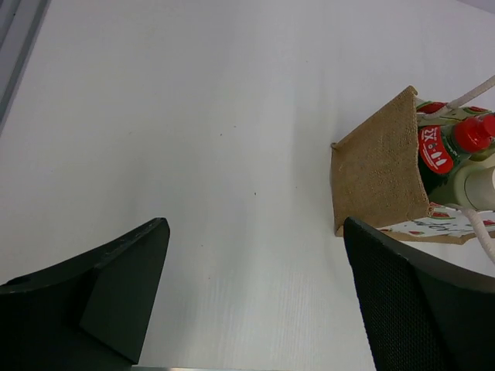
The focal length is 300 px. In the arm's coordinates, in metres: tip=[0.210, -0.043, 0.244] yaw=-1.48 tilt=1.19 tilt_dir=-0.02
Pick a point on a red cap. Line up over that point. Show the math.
Red cap: at (473, 133)
Going straight down, the gripper lands at: (203, 258)
Offset right in the picture ~ 0.209 m
Offset up in the picture ~ 0.097 m
Picture right, in the arm's axes = (cos(yaw), sin(yaw)) = (cos(-1.48), sin(-1.48)) = (0.091, -0.996)
Picture up, in the arm's axes = (-sin(yaw), cos(yaw)) = (0.996, 0.091)
Move = offset right * picture right + offset up * picture up = 0.209 * (0.091, -0.996) + 0.097 * (0.996, 0.091) = (0.116, -0.199) m
New position = tip + move = (0.210, -0.043) + (0.116, -0.199) = (0.326, -0.242) m
Length of the move = sqrt(0.116**2 + (-0.199)**2) = 0.230 m
Lined up before moving (within 0.02 m)? 0.230 >= 0.02, so no
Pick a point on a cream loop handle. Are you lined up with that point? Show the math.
Cream loop handle: at (468, 98)
Going straight down, the gripper lands at: (203, 258)
Offset right in the picture ~ 0.239 m
Offset up in the picture ~ 0.150 m
Picture right, in the arm's axes = (cos(yaw), sin(yaw)) = (cos(-1.48), sin(-1.48)) = (0.091, -0.996)
Picture up, in the arm's axes = (-sin(yaw), cos(yaw)) = (0.996, 0.091)
Move = offset right * picture right + offset up * picture up = 0.239 * (0.091, -0.996) + 0.150 * (0.996, 0.091) = (0.171, -0.224) m
New position = tip + move = (0.210, -0.043) + (0.171, -0.224) = (0.381, -0.267) m
Length of the move = sqrt(0.171**2 + (-0.224)**2) = 0.282 m
Lined up (within 0.02 m)? 0.282 >= 0.02, so no
